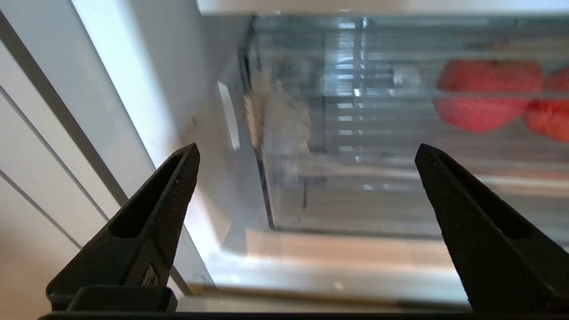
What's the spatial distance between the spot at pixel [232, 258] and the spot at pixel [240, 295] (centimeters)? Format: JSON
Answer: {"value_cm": 3.8}
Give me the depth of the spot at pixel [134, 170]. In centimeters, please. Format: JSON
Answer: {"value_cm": 17.2}
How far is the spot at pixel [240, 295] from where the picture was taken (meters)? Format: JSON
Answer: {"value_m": 0.247}
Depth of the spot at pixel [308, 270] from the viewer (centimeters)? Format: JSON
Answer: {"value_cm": 23.1}
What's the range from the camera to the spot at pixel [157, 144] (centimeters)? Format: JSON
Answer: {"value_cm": 15.8}
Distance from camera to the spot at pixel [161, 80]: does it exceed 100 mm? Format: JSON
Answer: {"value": true}
